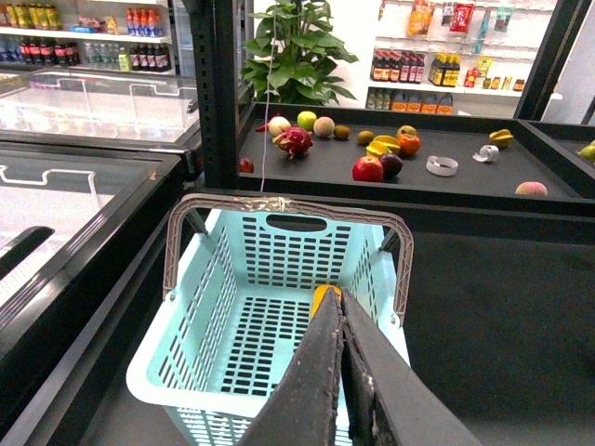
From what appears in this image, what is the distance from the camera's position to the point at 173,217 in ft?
1.442

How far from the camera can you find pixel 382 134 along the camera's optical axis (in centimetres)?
160.0

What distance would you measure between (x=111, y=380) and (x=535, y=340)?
2.447 feet

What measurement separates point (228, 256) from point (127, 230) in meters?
0.186

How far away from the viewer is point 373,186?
1.054 metres

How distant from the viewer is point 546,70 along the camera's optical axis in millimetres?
1847

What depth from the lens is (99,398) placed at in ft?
1.734

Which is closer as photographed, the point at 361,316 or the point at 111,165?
the point at 361,316

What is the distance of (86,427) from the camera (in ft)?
1.642

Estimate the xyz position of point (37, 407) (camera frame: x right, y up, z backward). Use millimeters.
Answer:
(-321, -222, -456)

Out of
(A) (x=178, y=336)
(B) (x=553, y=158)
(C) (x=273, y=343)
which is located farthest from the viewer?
(B) (x=553, y=158)

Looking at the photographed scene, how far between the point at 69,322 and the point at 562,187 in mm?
1484

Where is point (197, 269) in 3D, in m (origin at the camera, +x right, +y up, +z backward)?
(-0.140, -0.059, -0.523)

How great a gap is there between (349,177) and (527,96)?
1354mm

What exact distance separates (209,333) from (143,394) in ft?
0.748

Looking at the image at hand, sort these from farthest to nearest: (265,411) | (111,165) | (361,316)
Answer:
(111,165) > (361,316) > (265,411)

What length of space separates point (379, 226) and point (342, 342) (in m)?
0.560

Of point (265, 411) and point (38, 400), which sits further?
point (38, 400)

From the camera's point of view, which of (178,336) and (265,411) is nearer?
(265,411)

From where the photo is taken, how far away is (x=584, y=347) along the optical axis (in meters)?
0.687

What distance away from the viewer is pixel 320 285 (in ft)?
2.417

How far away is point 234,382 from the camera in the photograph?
57.6 cm

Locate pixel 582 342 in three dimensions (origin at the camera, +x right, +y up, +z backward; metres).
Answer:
(0.539, -0.216, -0.695)
